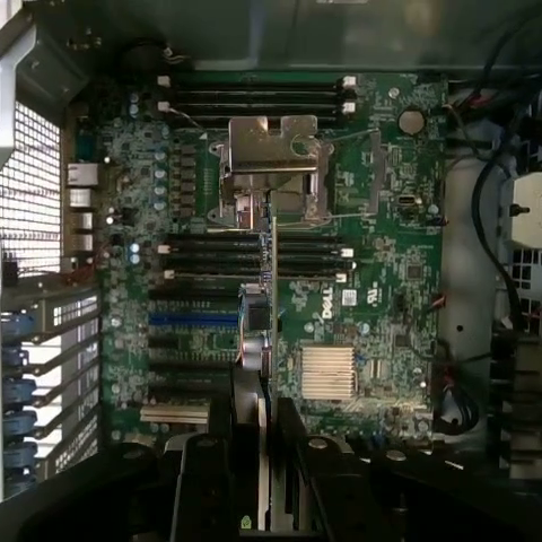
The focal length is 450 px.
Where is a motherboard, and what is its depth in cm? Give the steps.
Pixel: (356, 226)
Opposite edges: (97, 260), (439, 257)
Apparent span = √((439 − 97)² + (260 − 257)²) = 342 px
Actual span ≈ 28.4 cm
Distance = focal length × actual span ÷ apparent span = 450 × 28.4 ÷ 342 = 37.4 cm
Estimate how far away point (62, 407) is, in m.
0.309
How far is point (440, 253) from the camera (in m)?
0.362
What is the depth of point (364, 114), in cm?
35.8
